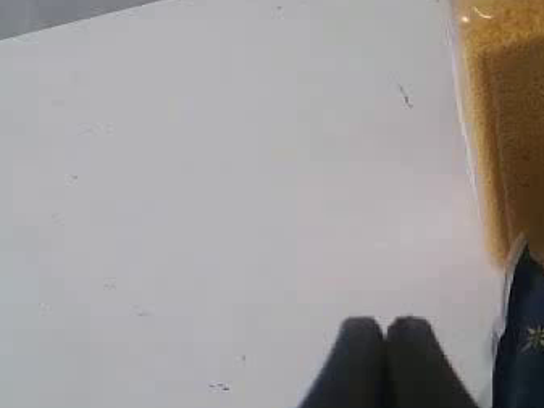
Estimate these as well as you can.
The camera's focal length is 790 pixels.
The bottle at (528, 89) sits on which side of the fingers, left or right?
Easy: right.

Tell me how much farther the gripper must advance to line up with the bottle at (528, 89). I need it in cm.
18.2 cm along the approach axis.

